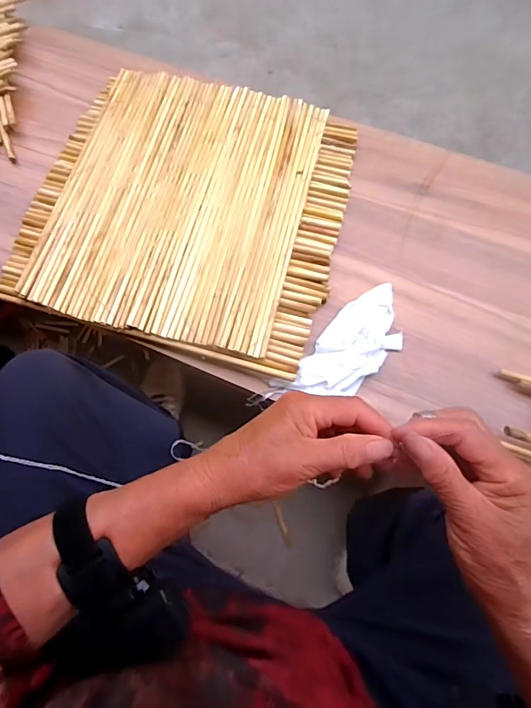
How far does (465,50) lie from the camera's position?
3.481 ft

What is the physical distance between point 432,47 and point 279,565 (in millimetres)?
1244

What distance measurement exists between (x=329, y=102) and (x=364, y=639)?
1091mm

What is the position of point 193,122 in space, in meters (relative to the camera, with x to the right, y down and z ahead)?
(-0.116, -0.373, 0.644)

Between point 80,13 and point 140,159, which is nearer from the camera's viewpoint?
point 140,159

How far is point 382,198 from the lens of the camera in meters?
0.657

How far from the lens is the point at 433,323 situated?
612mm

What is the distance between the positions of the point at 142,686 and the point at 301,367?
0.373 metres

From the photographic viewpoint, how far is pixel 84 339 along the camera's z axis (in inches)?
32.48

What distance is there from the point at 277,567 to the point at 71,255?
1.911 feet

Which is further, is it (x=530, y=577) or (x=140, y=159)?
(x=140, y=159)

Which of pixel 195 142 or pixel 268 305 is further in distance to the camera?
pixel 195 142

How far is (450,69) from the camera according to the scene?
1063 millimetres

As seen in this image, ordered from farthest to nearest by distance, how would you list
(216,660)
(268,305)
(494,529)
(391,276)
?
(391,276), (268,305), (216,660), (494,529)

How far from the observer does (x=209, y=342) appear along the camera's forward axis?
550 mm

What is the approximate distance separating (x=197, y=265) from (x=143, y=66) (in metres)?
0.500

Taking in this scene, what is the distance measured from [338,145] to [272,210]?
6.54 inches

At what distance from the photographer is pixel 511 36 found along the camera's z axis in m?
1.150

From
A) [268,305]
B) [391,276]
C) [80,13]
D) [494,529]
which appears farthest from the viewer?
[80,13]

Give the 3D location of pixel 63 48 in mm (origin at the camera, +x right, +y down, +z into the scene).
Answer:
(-374, -570, 711)

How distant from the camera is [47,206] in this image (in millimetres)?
583

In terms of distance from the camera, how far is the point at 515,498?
276 mm

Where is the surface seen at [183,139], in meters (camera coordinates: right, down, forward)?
(-0.129, -0.340, 0.635)
